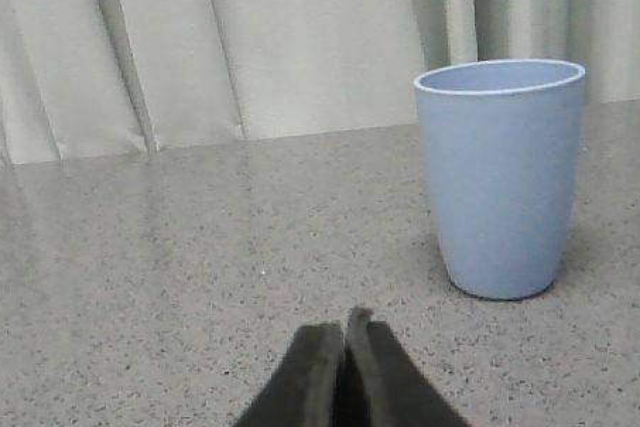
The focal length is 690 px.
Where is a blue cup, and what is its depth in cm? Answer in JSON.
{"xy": [499, 119], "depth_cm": 29.5}
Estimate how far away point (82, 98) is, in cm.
66.1
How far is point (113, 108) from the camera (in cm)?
66.6
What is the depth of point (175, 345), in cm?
33.1
